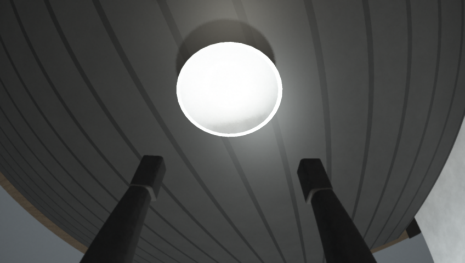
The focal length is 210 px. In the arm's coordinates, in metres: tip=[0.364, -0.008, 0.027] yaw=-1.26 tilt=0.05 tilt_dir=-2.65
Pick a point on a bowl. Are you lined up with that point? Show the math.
Bowl: pixel (229, 89)
Where the gripper would land: (232, 73)
Error right in the picture: about -0.003 m
Error up in the picture: about -0.017 m
Picture right, in the arm's axes = (cos(yaw), sin(yaw)) = (cos(-1.26), sin(-1.26)) = (0.306, -0.952)
Picture up, in the arm's axes = (-sin(yaw), cos(yaw)) = (0.952, 0.306)
Move = error right * picture right + error up * picture up = -0.003 * (0.306, -0.952) + (-0.017) * (0.952, 0.306) = (-0.017, -0.002) m
Goal = tip + move = (0.364, -0.008) + (-0.017, -0.002) = (0.347, -0.010) m
Length of the move = sqrt((-0.017)^2 + (-0.002)^2) = 0.017 m
Lined up (within 0.02 m)? 0.017 < 0.02, so yes
